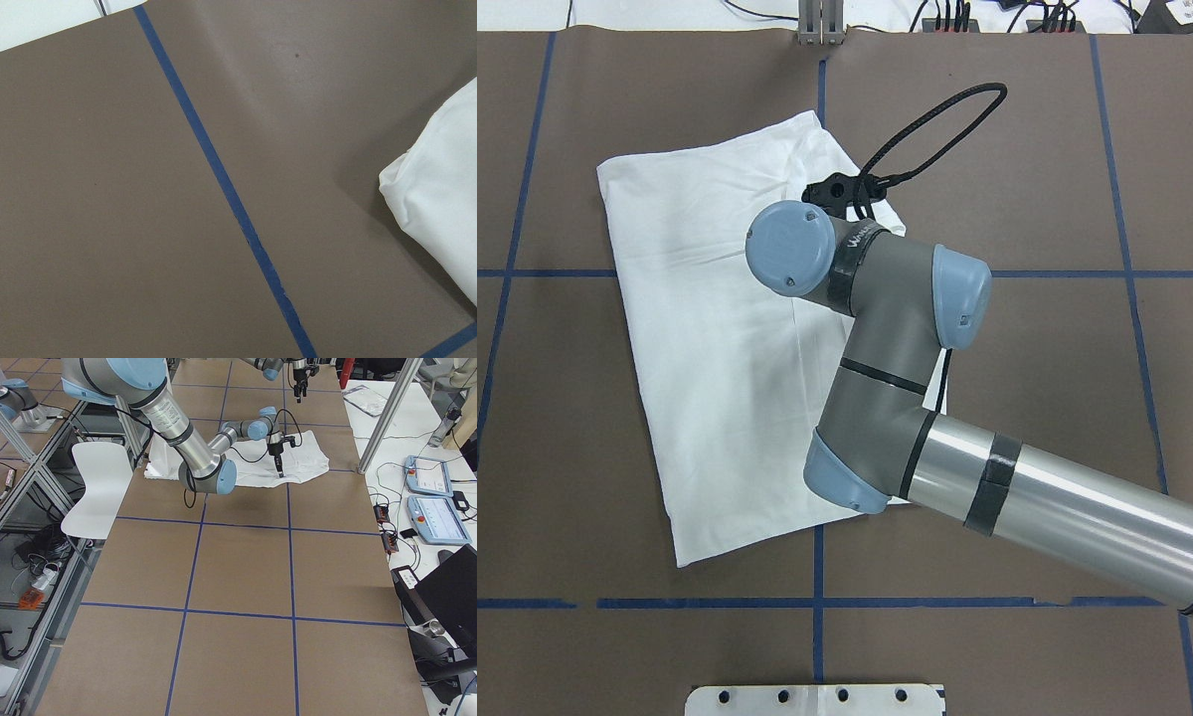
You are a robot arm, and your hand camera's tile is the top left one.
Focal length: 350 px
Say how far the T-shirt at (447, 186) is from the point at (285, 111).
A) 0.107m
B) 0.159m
B)
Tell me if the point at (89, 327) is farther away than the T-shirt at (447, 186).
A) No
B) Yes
A)
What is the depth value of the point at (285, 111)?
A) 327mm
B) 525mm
A)
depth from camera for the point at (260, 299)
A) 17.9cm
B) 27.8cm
B)
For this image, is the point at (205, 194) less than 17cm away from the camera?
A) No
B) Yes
A)
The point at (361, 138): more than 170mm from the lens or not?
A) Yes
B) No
A)
